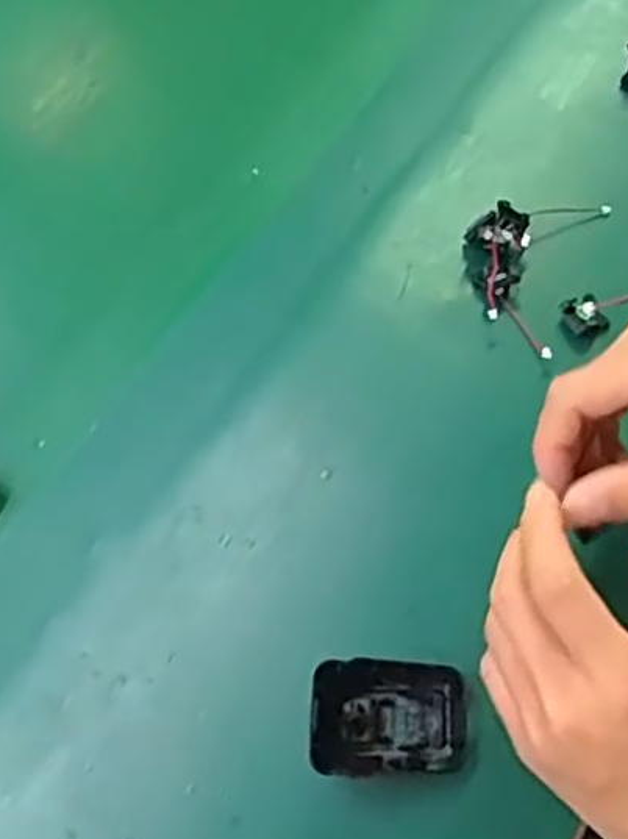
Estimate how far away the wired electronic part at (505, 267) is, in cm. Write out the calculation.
Opposite edges: (605, 206), (543, 362)
Real span ≈ 9.0 cm
Apparent span = √((605 − 543)² + (362 − 206)²) = 168 px
Focal length ≈ 930 px
Distance = focal length × real span ÷ apparent span = 930 × 9.0 ÷ 168 = 49.8 cm
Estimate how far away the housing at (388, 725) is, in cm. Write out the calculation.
Opposite edges: (309, 719), (467, 719)
Real span ≈ 6.7 cm
Apparent span = 467 − 309 = 158 px
Distance = focal length × real span ÷ apparent span = 930 × 6.7 ÷ 158 = 39.4 cm
